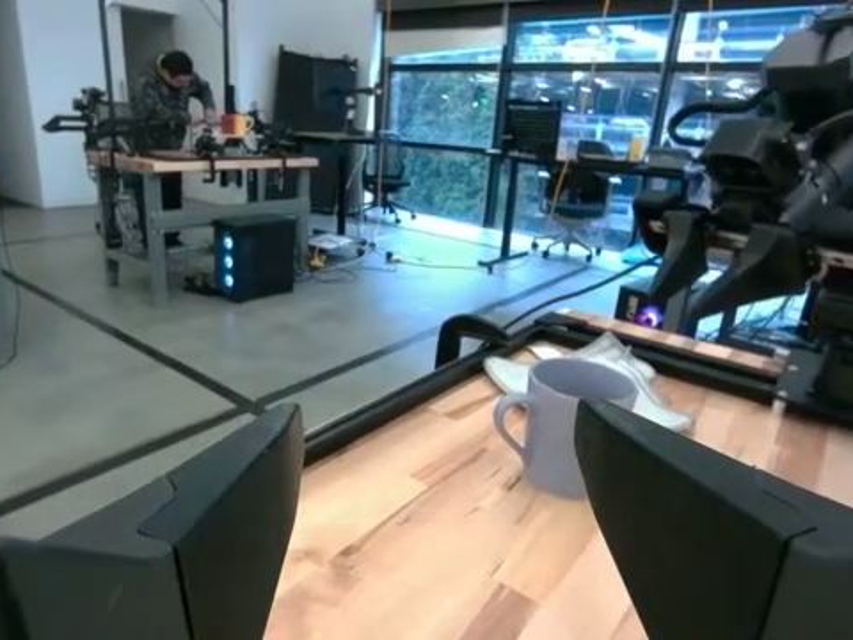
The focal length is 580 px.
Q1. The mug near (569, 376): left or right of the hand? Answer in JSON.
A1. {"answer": "right"}

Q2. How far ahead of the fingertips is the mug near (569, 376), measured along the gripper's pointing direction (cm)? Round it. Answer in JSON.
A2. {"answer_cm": 38}

